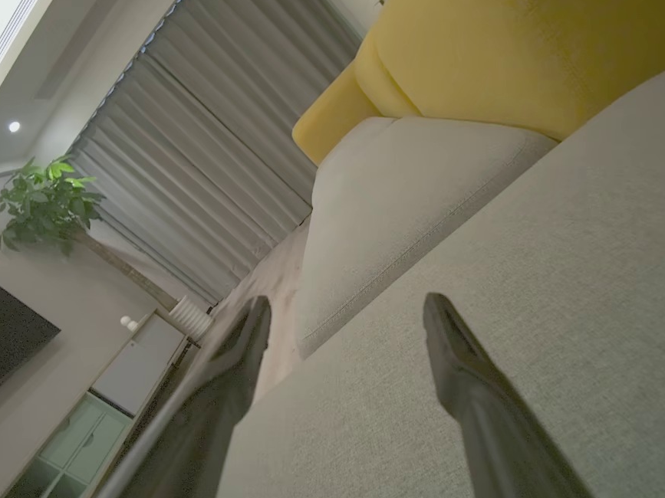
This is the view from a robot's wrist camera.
**Question:** Would the surface at x=127, y=74 be farther from the viewpoint than the surface at x=610, y=257? Answer yes or no.
**Answer:** Yes

**Question:** Which is nearer to us in this shot, the surface at x=75, y=468 or the surface at x=238, y=246?
**Answer:** The surface at x=75, y=468

**Question:** Where along the depth axis is the surface at x=115, y=293, counting from the camera?
**Answer:** 3.30 metres

